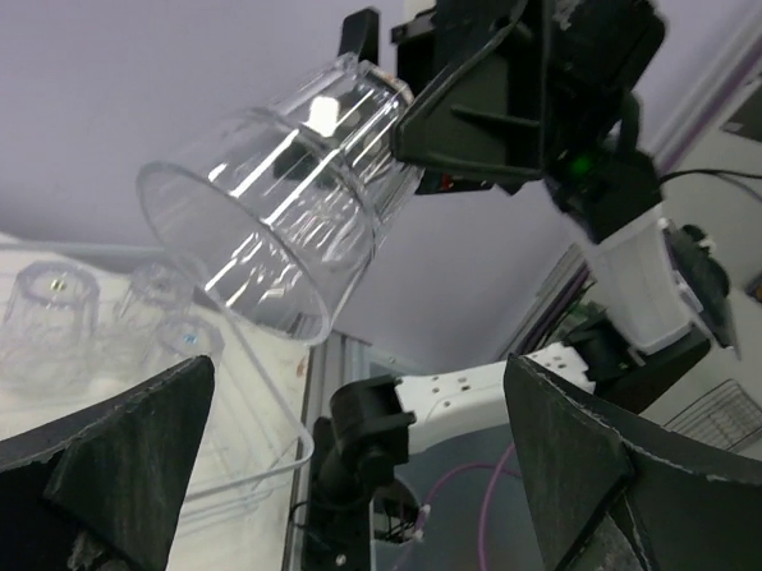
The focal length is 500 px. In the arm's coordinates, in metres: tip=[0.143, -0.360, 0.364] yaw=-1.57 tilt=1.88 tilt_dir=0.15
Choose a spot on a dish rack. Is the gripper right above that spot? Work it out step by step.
Dish rack: at (255, 445)
Spot straight below the gripper: below the image
Offset right in the image ≈ 0.012 m
Offset up in the image ≈ 0.301 m
Image right, in the arm's axes = (cos(yaw), sin(yaw)) = (cos(-1.57), sin(-1.57)) = (0.001, -1.000)
Image up, in the arm's axes = (-sin(yaw), cos(yaw)) = (1.000, 0.001)
Move = offset right × image right + offset up × image up = 0.012 × (0.001, -1.000) + 0.301 × (1.000, 0.001) = (0.301, -0.012) m
Goal = tip + move = (0.143, -0.360) + (0.301, -0.012) = (0.444, -0.372) m
Length of the move = √(0.301² + (-0.012)²) = 0.301 m
Lined up (within 0.02 m)? 0.301 ≥ 0.02, so no
